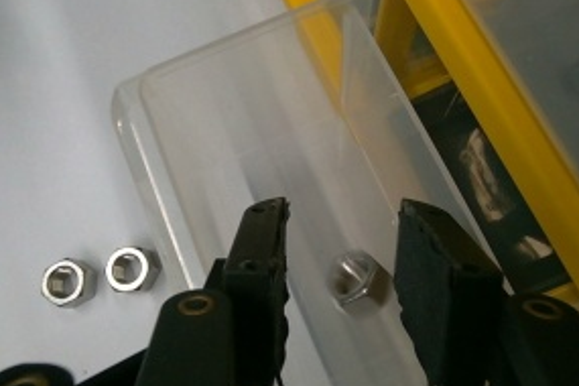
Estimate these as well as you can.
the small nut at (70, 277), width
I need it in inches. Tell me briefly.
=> It measures about 0.9 inches.
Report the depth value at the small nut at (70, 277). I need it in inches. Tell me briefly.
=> Roughly 8.7 inches.
